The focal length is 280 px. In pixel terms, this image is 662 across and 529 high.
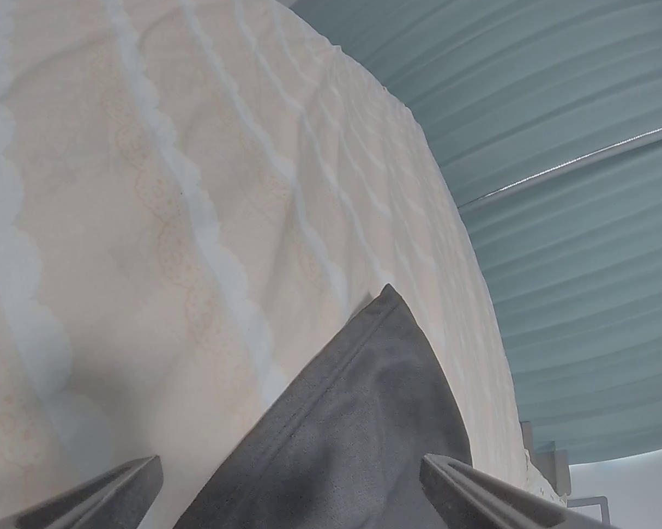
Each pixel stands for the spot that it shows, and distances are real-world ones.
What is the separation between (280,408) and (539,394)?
1825mm

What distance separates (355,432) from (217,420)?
7.8 centimetres

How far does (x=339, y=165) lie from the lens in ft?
0.906

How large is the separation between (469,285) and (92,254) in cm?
73.2

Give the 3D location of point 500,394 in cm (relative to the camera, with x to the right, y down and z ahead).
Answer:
(48.3, 33.5, 68.0)

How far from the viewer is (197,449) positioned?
0.079m

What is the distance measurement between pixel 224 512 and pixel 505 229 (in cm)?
155.4

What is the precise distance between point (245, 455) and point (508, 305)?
62.58 inches

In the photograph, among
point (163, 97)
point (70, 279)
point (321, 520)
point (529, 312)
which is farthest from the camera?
point (529, 312)

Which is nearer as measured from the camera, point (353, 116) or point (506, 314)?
point (353, 116)

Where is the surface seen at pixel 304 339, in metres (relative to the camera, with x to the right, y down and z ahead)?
(-0.013, 0.038, 0.141)

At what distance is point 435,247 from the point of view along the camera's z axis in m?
0.474

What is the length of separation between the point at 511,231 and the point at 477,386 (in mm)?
1120

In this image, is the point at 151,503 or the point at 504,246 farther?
the point at 504,246

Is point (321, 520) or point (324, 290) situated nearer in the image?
point (321, 520)

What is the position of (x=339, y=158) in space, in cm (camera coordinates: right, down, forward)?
(1.0, -10.6, 28.4)

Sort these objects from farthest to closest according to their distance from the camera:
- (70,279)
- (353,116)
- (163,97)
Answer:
(353,116), (163,97), (70,279)

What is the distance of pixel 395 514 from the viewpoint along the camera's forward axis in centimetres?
13.8

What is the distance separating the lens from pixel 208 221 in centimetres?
12.3

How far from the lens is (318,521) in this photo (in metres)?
0.094

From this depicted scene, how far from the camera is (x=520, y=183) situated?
123.5cm

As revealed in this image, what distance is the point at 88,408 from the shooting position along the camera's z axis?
58 mm

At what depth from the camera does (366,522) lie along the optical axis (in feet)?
0.375
